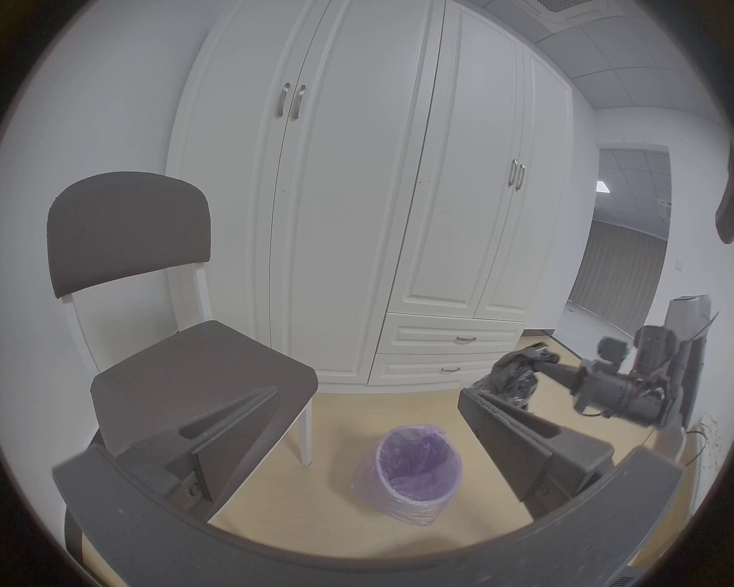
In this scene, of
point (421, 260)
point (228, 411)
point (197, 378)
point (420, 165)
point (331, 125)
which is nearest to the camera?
point (228, 411)

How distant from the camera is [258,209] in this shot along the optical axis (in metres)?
0.498

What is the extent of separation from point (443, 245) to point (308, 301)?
48.7 cm

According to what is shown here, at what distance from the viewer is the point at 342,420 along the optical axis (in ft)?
2.361

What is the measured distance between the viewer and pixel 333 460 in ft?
1.821

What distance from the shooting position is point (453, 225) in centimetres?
61.1

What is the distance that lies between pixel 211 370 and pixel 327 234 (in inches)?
17.78

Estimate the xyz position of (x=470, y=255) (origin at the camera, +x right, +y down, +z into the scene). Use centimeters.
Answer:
(38.0, -14.4, 66.4)

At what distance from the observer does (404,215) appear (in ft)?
1.885

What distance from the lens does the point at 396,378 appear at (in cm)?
84.2

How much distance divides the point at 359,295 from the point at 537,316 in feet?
6.922

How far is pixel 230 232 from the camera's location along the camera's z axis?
0.506 meters

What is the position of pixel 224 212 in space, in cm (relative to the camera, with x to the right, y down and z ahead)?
(-41.6, -24.1, 48.0)

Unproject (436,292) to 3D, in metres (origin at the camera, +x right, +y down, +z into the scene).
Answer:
(0.258, -0.006, 0.702)

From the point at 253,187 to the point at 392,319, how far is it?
24.32 inches

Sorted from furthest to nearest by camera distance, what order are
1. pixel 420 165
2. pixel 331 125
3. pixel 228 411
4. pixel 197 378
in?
1. pixel 420 165
2. pixel 331 125
3. pixel 197 378
4. pixel 228 411

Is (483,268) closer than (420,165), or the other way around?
(420,165)

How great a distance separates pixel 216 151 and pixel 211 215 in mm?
191

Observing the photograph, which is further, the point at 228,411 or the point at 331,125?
the point at 331,125

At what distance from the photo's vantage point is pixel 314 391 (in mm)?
353

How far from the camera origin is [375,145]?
1.573 feet

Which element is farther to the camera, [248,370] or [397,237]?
[397,237]

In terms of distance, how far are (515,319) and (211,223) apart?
1300 mm
